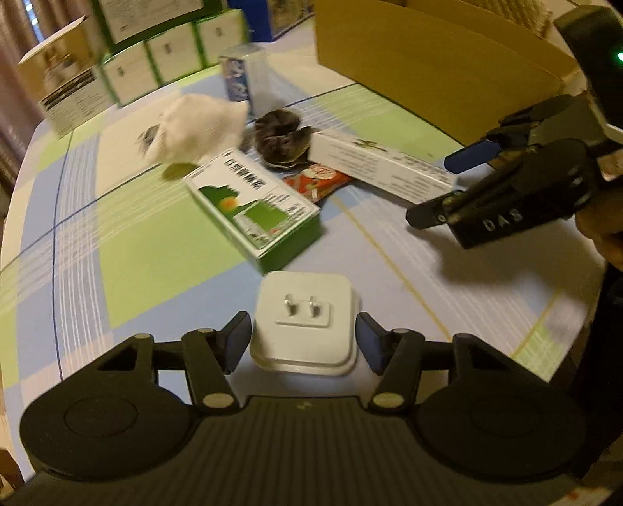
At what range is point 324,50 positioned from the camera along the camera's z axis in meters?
0.361

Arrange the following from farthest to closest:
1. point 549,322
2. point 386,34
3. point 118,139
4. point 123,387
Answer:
point 118,139, point 386,34, point 549,322, point 123,387

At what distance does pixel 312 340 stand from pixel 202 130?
215mm

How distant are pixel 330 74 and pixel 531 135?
1.056 feet

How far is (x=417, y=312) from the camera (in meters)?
0.189

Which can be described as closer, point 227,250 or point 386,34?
point 227,250

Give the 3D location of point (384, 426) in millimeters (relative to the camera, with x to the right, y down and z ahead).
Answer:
(17, 38, 52)

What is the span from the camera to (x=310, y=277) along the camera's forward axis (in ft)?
0.554

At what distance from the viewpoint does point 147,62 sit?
1.164ft

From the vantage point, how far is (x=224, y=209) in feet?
0.690

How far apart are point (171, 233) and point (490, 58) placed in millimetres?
333

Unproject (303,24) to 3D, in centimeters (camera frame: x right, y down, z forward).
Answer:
(0.0, -51.0, 52.5)

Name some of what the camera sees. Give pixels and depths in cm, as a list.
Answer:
- white plug adapter [306,323]: 15.2 cm
- green-and-white box [253,210]: 20.7 cm

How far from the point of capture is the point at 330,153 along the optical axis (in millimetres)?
240

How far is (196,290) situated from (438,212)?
0.599 ft

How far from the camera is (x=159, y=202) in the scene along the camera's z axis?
264mm

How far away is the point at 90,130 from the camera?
365mm

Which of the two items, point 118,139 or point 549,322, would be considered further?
point 118,139
